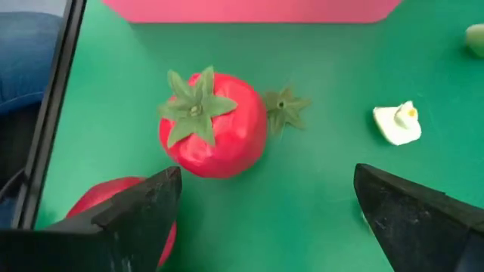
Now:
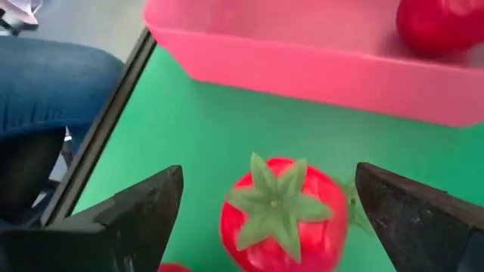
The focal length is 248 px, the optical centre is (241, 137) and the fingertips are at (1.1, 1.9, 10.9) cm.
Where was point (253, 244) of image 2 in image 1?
[179, 140]
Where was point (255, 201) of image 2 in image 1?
[178, 109]
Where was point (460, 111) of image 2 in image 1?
[368, 6]
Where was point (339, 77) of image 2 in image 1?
out of view
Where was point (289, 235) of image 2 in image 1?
[205, 128]
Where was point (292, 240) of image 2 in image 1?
[207, 132]
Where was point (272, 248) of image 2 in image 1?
[196, 141]
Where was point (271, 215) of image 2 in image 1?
[192, 118]
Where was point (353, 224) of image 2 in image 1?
[284, 125]
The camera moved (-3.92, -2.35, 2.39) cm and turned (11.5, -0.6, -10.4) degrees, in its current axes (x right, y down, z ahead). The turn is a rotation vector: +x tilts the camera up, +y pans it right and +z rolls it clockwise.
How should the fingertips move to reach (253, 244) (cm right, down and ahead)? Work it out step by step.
In image 1: (179, 140)
Lens distortion: small
With the camera's turn undone = (179, 140) rotated by (-11.5, 0.6, 10.4) degrees = (177, 179)
Parallax in x = 177 - 253 = -76 px
Pixels from centre = 177 - 241 = -64 px
Depth = (focal length · move right - pixels from centre · move ahead) / parallax = (248 · (-3.92) - (-64) · 2.39) / (-76) = (-972.16 - (-152.96)) / (-76) = -819.2 / (-76) = 10.8 cm
Right of the camera = (x - centre x) · depth / focal length = (253 - 241) · 10.8 / 248 = 0.5 cm
Down from the camera = (y - centre y) · depth / focal length = (244 - 137) · 10.8 / 248 = 4.7 cm
From the fingertips = (right, down, depth) - fingertips = (0.5, 4.7, 10.8) - (1.1, 1.9, 10.9) = (-0.6, 2.8, -0.1) cm
Between the fingers? no
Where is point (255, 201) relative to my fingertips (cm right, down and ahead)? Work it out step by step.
In image 1: (178, 109)
Lens distortion: small
With the camera's turn undone = (178, 109) rotated by (-11.5, 0.6, 10.4) degrees = (183, 148)
Parallax in x = 183 - 255 = -72 px
Pixels from centre = 183 - 241 = -58 px
Depth = (focal length · move right - pixels from centre · move ahead) / parallax = (248 · (-3.92) - (-58) · 2.39) / (-72) = (-972.16 - (-138.62)) / (-72) = -833.54 / (-72) = 11.6 cm
Right of the camera = (x - centre x) · depth / focal length = (255 - 241) · 11.6 / 248 = 0.7 cm
Down from the camera = (y - centre y) · depth / focal length = (201 - 137) · 11.6 / 248 = 3.0 cm
From the fingertips = (right, down, depth) - fingertips = (0.7, 3.0, 11.6) - (1.1, 1.9, 10.9) = (-0.4, 1.1, 0.7) cm
Between the fingers? maybe
